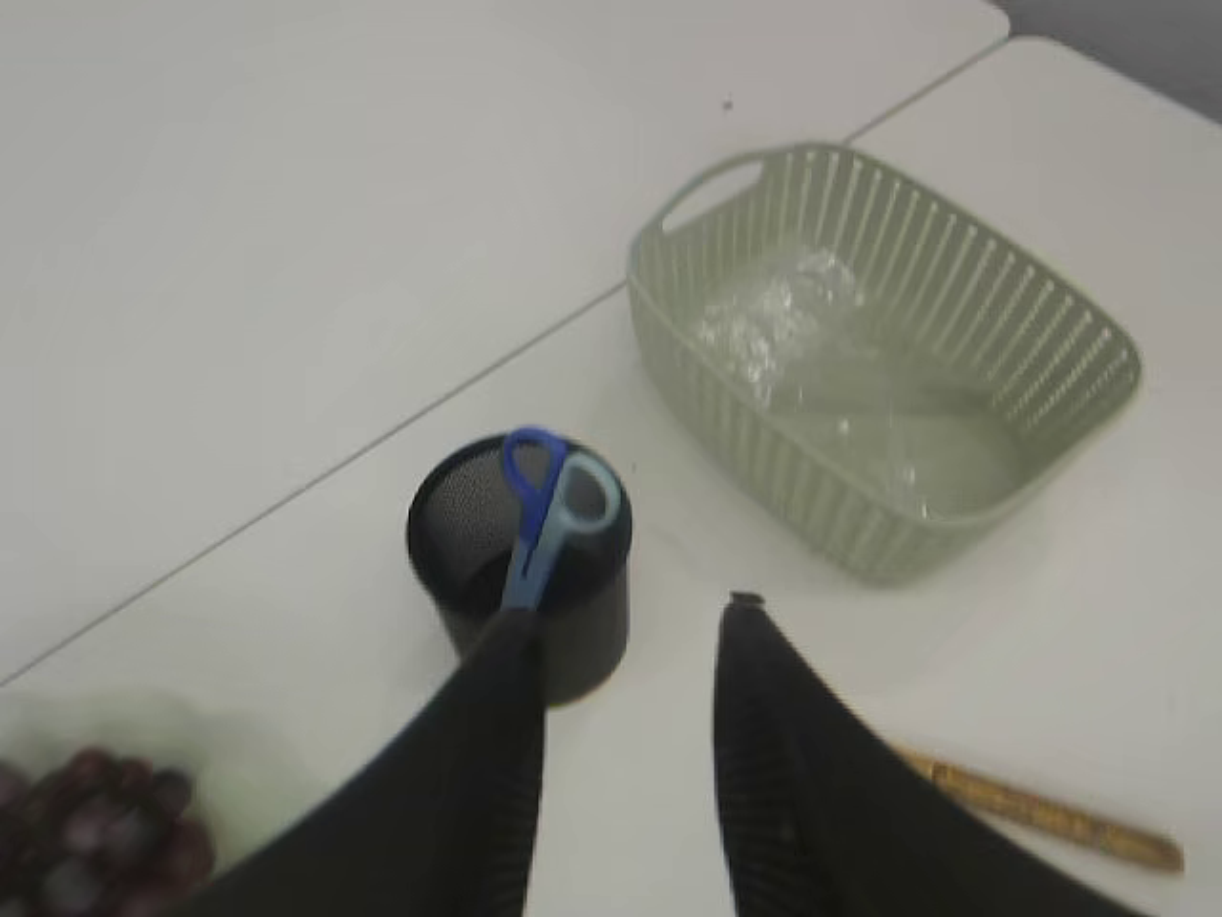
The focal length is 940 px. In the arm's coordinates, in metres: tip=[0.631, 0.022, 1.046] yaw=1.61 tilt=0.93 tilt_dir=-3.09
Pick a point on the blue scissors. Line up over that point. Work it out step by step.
Blue scissors: at (548, 518)
Spot straight below the gripper: (630, 907)
Offset right in the image ≈ -0.030 m
Offset up in the image ≈ 0.121 m
Image right, in the arm's axes = (cos(yaw), sin(yaw)) = (cos(1.61), sin(1.61)) = (-0.039, 0.999)
Image up, in the arm's axes = (-sin(yaw), cos(yaw)) = (-0.999, -0.039)
Move = offset right × image right + offset up × image up = -0.030 × (-0.039, 0.999) + 0.121 × (-0.999, -0.039) = (-0.120, -0.035) m
Goal = tip + move = (0.631, 0.022) + (-0.120, -0.035) = (0.511, -0.013) m
Distance to move = √((-0.120)² + (-0.035)²) = 0.125 m
Lined up before moving (within 0.02 m)? 0.125 ≥ 0.02, so no
